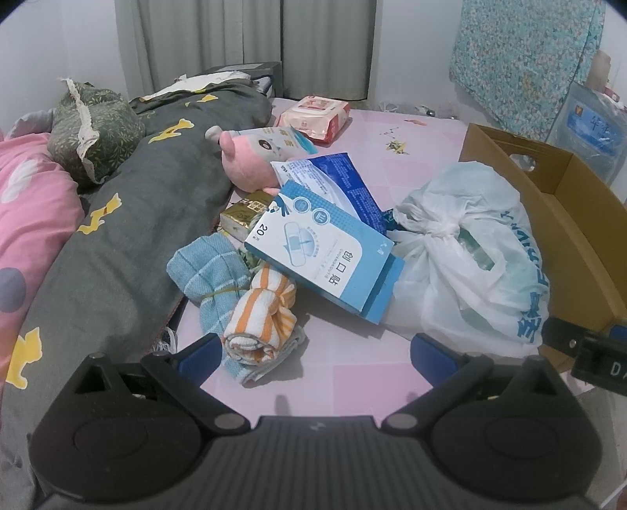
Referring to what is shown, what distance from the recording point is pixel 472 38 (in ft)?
4.090

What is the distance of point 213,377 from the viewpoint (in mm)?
240

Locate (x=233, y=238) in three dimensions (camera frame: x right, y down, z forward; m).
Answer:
(-0.103, -0.037, 0.352)

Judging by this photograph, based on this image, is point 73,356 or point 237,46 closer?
point 73,356

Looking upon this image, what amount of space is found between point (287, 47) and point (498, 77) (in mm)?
1606

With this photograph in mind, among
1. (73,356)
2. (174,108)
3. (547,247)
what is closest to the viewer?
(73,356)

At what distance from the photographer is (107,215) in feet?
0.939

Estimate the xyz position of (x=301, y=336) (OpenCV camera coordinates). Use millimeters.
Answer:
(-13, 61, 262)

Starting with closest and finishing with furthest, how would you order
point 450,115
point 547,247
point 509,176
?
point 547,247 → point 509,176 → point 450,115

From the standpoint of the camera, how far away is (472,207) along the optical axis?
258mm

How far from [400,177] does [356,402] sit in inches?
14.90

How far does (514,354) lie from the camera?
0.672 feet

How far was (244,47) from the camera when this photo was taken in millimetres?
1843

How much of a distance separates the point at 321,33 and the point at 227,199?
219.0 centimetres

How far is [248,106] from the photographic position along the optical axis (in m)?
0.536

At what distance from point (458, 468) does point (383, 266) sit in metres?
0.233

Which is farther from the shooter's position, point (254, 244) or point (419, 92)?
point (419, 92)

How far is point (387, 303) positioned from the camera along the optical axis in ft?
0.858

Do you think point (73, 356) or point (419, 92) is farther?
point (419, 92)

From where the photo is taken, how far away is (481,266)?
0.741ft

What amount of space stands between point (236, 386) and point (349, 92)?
247.3cm

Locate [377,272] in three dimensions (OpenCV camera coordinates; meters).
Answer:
(0.052, 0.004, 0.249)

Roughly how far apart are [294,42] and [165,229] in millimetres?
2315
